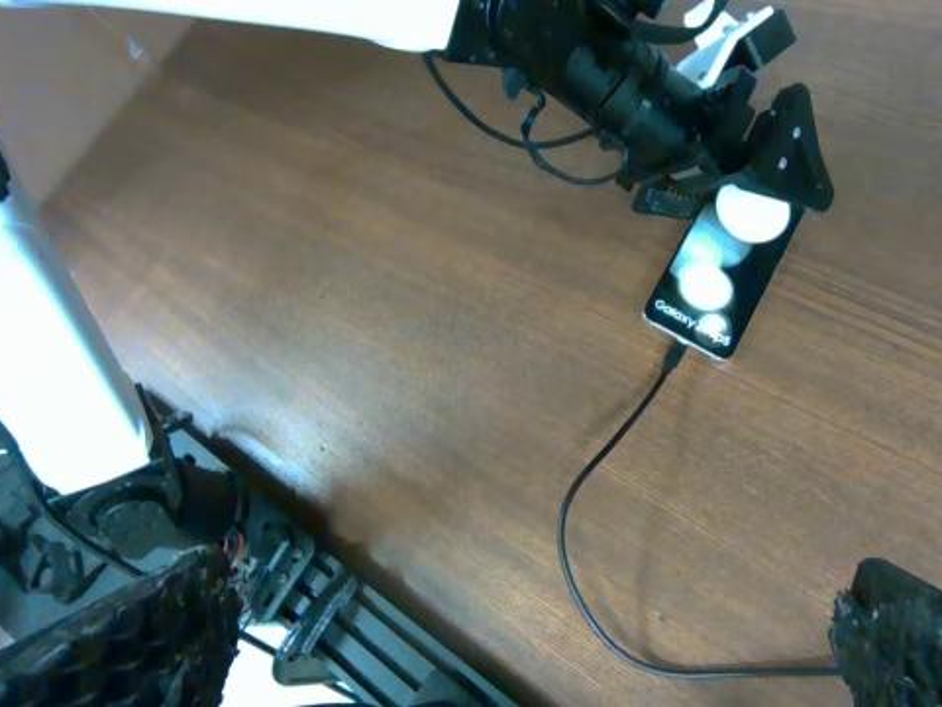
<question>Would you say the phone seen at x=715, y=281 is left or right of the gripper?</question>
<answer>Right.</answer>
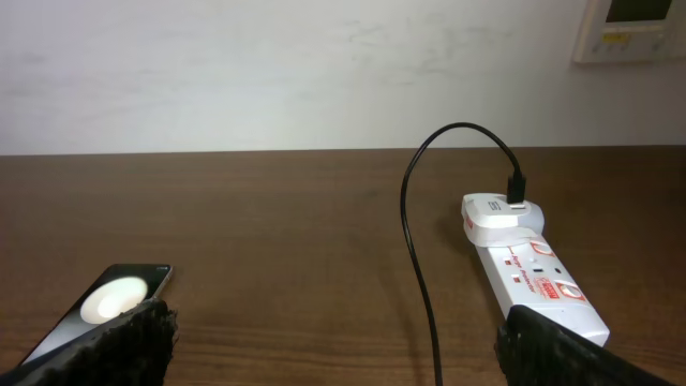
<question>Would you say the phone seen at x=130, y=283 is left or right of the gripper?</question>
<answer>Left.</answer>
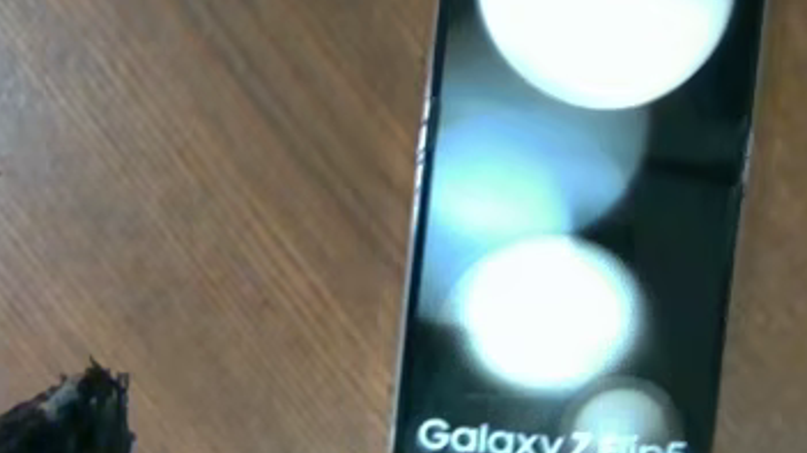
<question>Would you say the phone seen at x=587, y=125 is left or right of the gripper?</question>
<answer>Right.</answer>
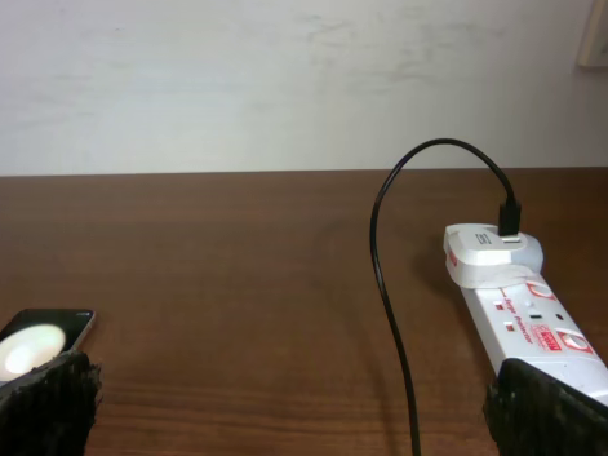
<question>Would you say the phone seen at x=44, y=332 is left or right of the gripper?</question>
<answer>Left.</answer>
